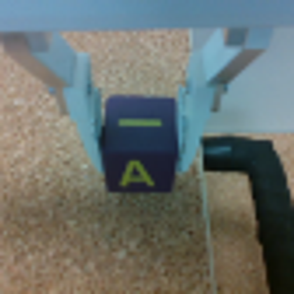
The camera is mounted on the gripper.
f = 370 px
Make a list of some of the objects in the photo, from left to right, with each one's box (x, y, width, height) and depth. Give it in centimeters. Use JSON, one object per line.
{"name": "black curved tube", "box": [203, 136, 91, 158], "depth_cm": 28.9}
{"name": "white board", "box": [206, 28, 88, 105], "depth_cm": 55.2}

